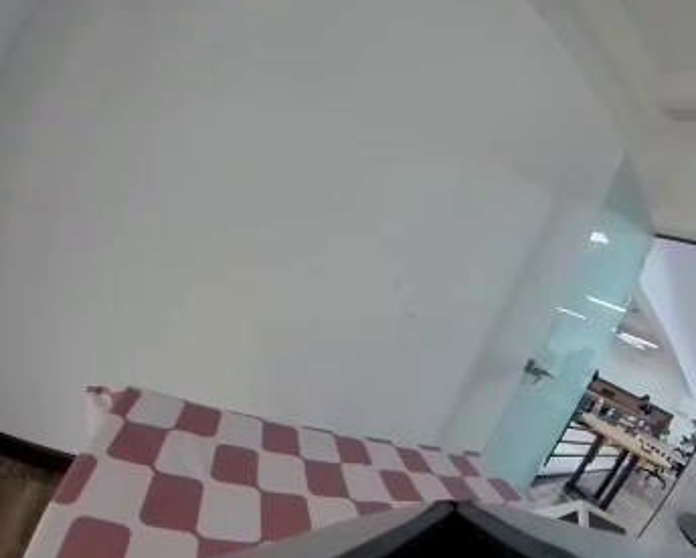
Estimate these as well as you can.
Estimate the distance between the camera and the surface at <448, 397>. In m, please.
~1.3 meters
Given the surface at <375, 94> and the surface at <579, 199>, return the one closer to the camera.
The surface at <375, 94>
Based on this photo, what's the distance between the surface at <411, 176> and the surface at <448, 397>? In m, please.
~1.0 meters
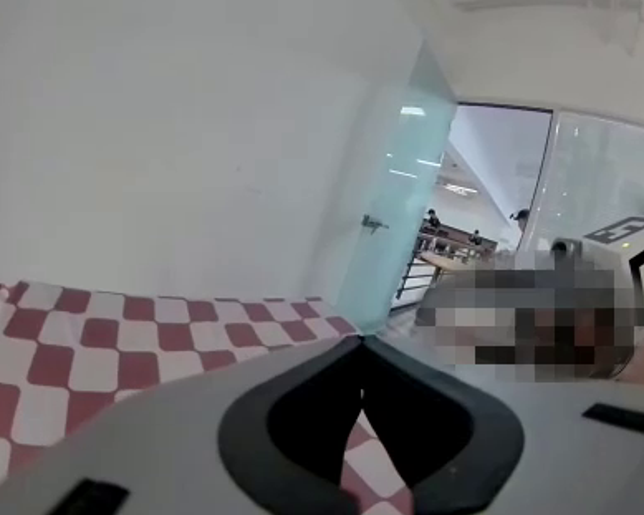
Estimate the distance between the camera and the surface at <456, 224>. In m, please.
~3.4 meters
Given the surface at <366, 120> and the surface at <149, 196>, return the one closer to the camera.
The surface at <149, 196>
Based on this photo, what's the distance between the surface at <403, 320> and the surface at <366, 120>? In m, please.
~2.2 meters
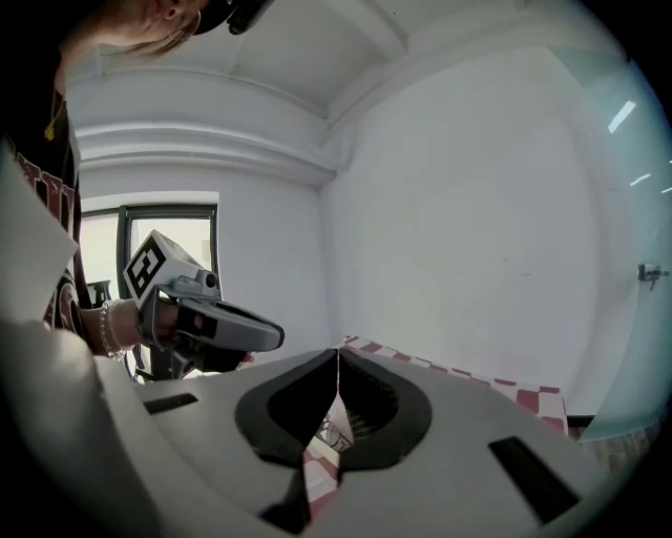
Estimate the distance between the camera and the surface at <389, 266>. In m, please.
~1.2 meters
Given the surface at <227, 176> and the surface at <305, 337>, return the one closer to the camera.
The surface at <227, 176>
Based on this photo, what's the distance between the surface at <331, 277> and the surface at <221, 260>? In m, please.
~1.1 meters
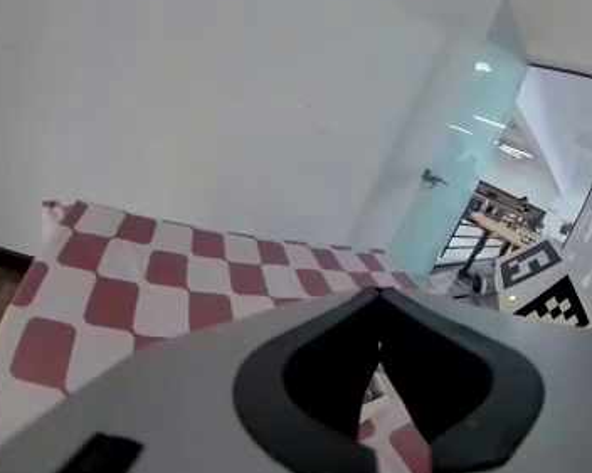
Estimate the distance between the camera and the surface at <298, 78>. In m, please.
~0.9 meters
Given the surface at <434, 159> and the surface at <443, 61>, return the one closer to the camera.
The surface at <443, 61>
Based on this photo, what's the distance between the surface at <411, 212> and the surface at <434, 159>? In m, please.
~0.4 meters
